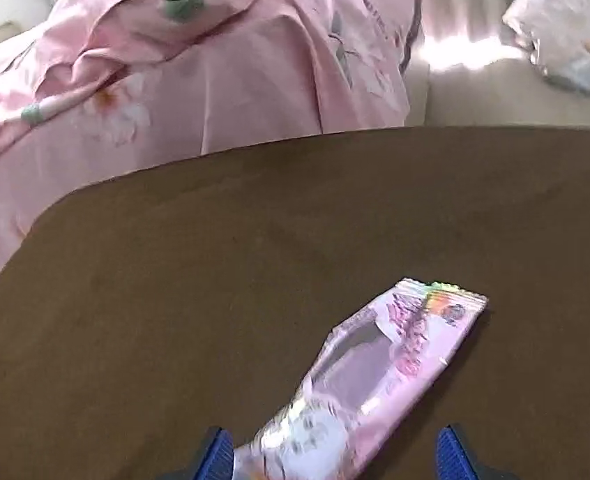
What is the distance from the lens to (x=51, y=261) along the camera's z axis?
280 millimetres

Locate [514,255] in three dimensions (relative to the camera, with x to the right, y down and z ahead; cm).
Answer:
(9.8, 0.4, 17.7)

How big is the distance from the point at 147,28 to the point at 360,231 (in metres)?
0.254

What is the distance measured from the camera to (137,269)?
23.7 cm

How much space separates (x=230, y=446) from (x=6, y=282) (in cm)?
27.1

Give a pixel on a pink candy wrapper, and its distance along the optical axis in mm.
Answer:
(362,409), 125 mm

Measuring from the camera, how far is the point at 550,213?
19.4cm

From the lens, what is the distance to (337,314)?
0.572ft

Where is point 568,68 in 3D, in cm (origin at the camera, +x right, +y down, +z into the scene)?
(94.3, -67.6, 124.9)

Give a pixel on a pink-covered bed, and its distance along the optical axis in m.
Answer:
[167, 59], 0.344 m

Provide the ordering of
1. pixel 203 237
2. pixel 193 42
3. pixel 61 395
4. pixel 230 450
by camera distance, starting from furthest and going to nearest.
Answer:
1. pixel 193 42
2. pixel 203 237
3. pixel 61 395
4. pixel 230 450

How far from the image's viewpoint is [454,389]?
5.31 inches

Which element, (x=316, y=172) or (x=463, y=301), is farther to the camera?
(x=316, y=172)

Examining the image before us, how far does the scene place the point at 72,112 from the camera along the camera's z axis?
402 millimetres

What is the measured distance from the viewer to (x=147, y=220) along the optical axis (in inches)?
10.95

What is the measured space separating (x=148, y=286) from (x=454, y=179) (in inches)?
6.97

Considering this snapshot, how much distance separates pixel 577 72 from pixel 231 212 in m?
1.550

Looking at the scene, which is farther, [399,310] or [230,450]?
[399,310]

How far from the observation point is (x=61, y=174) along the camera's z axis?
0.465 metres
